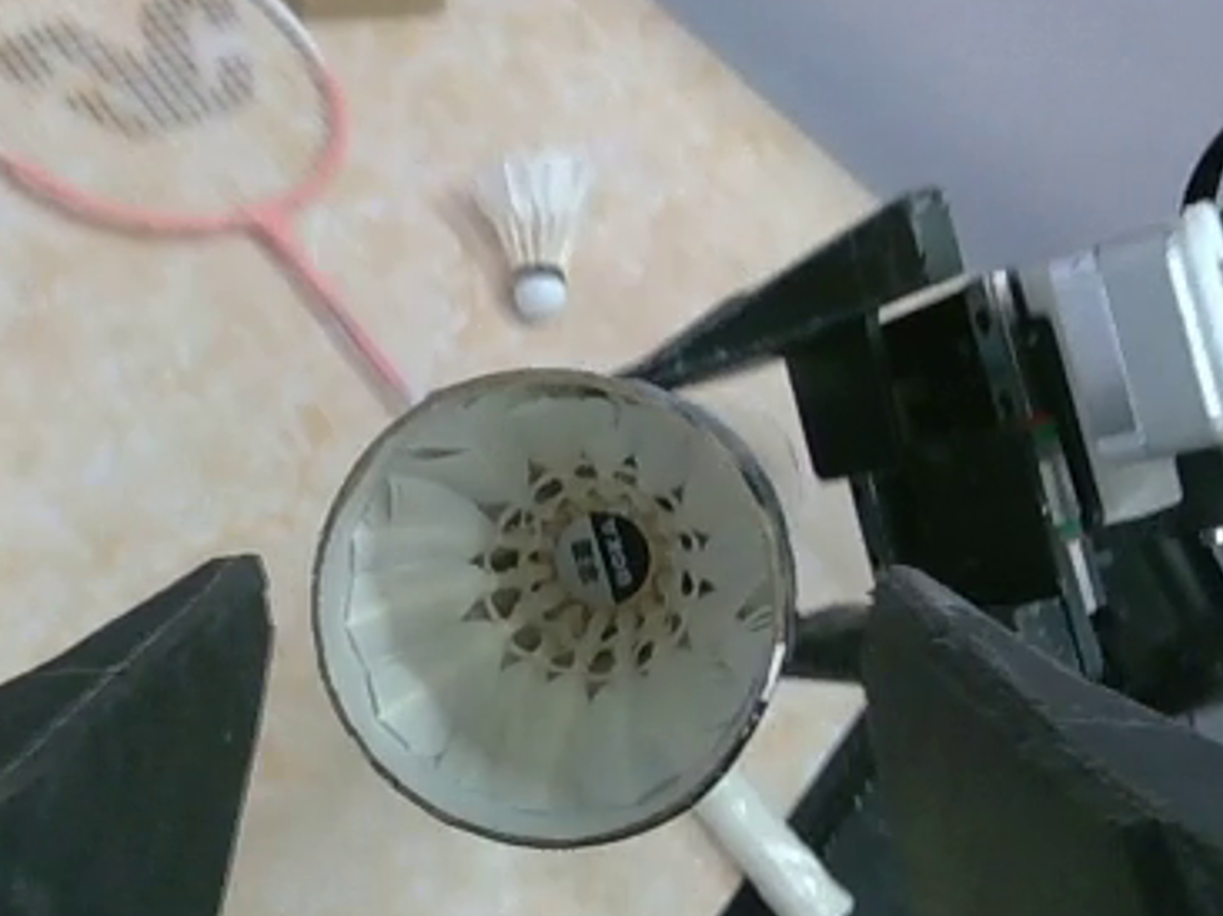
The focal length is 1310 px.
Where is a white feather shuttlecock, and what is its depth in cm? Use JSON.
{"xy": [549, 600], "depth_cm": 20.4}
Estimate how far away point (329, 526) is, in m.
0.185
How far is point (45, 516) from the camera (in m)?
0.527
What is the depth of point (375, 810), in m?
0.515
